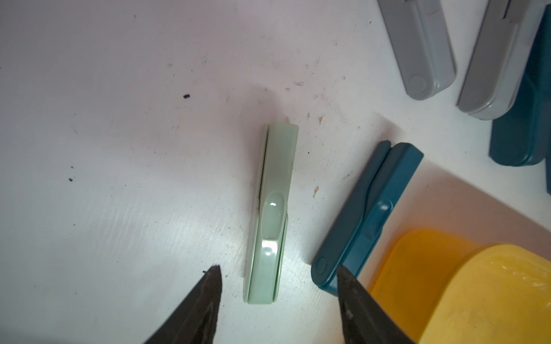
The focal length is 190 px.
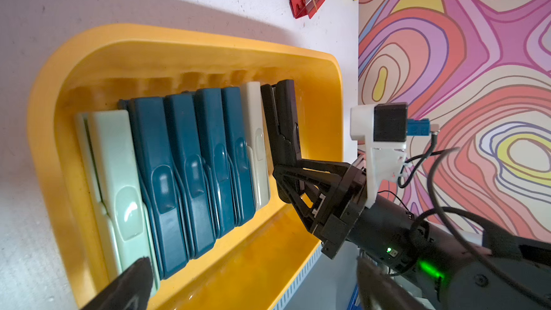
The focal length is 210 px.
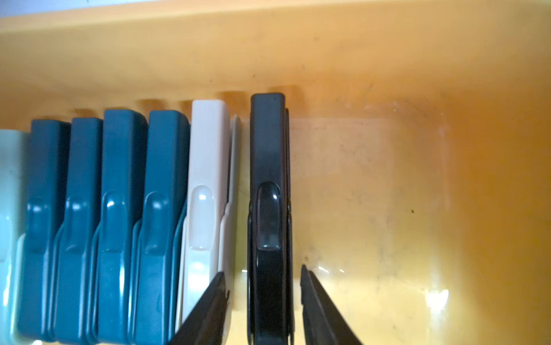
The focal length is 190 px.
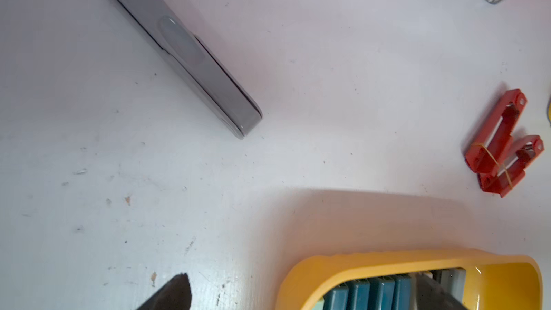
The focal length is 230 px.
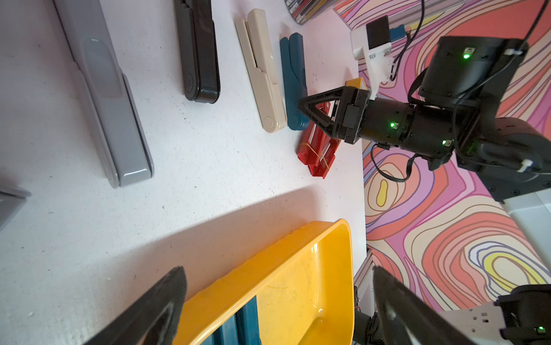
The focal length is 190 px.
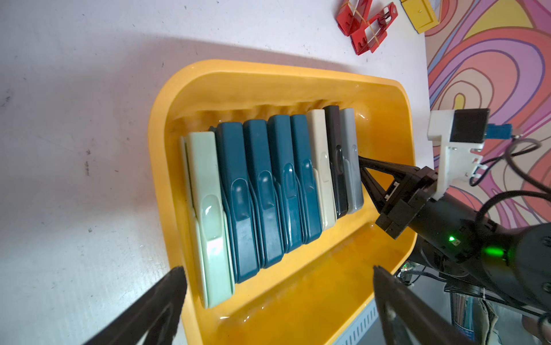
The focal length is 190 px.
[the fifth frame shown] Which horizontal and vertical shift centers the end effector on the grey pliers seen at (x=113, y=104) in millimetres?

left 112 mm / up 65 mm

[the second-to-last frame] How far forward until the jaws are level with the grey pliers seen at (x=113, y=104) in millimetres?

75 mm

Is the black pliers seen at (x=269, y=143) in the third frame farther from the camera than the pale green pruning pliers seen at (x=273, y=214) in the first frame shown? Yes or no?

no

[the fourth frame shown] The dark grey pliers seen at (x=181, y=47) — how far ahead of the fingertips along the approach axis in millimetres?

116 mm

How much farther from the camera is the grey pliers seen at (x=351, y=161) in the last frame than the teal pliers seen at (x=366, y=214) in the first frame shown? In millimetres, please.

101 mm

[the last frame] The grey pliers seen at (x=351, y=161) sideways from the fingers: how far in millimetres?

right 104 mm

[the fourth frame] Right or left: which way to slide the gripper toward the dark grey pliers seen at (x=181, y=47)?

left

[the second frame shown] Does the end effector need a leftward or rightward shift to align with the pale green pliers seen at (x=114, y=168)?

left

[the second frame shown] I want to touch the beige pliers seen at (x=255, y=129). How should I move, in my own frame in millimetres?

right 5 mm / up 4 mm / forward 154 mm

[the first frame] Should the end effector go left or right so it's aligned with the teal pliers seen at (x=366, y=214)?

right

